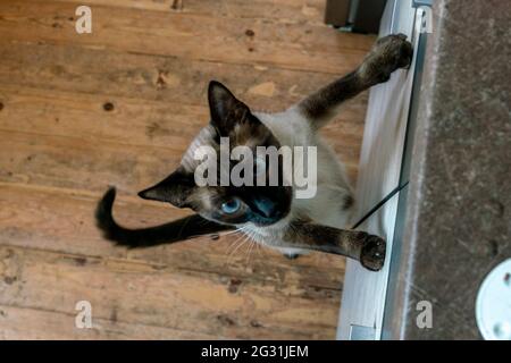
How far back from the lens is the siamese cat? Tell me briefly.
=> Approximately 0.716 meters.
